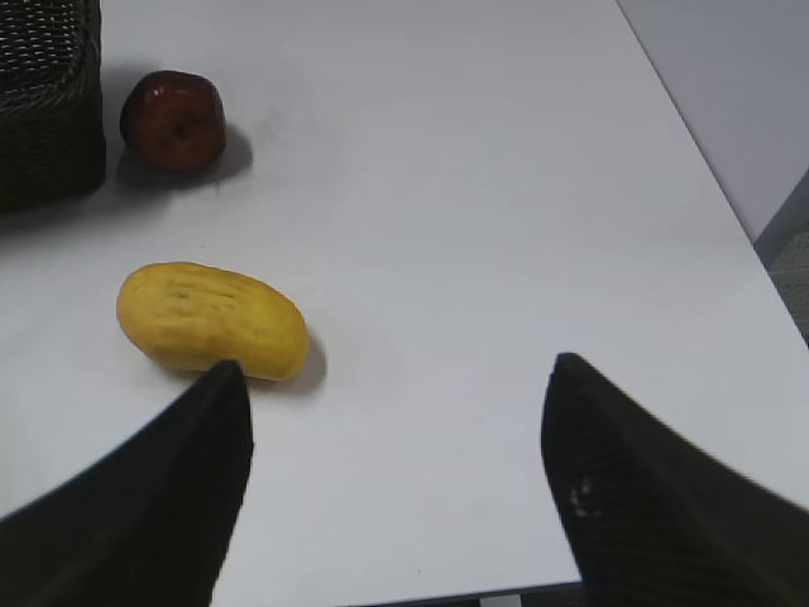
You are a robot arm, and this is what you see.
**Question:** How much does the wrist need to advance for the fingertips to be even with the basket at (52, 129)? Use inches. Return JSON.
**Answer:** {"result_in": 11.6}

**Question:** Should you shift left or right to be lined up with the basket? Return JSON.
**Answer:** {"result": "left"}

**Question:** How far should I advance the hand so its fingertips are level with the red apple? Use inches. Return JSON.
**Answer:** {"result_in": 13.2}

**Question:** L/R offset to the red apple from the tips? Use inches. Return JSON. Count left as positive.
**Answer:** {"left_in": 5.8}

